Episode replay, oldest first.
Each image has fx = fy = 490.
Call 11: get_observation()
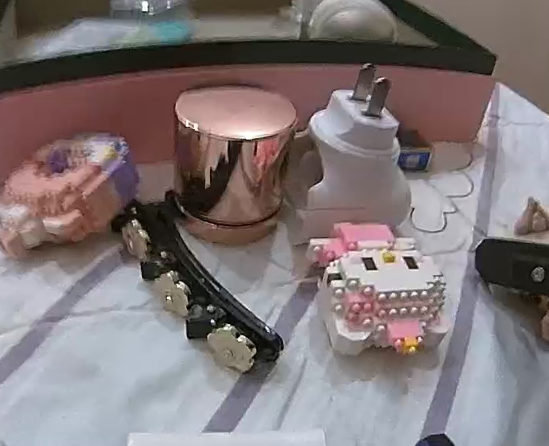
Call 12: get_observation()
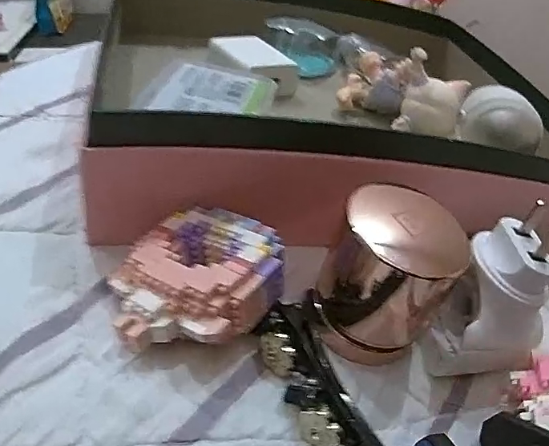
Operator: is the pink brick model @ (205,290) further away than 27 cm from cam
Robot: no
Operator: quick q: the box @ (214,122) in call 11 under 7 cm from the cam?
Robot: no
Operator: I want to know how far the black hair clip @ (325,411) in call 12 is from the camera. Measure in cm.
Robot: around 14.5 cm
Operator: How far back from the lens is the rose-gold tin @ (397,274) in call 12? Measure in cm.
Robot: around 15.0 cm
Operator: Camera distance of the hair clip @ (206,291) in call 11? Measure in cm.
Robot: around 15.8 cm
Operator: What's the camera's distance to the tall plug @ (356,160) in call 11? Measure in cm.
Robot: around 18.4 cm
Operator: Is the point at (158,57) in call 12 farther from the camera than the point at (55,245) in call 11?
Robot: yes
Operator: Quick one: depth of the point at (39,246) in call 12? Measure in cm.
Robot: around 18.0 cm
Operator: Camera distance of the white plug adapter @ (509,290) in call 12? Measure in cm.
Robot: around 16.2 cm
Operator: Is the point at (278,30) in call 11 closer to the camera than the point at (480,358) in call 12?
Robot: no
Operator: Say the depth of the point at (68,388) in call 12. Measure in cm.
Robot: around 13.8 cm
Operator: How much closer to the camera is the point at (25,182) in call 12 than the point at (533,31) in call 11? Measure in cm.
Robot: 146.6 cm
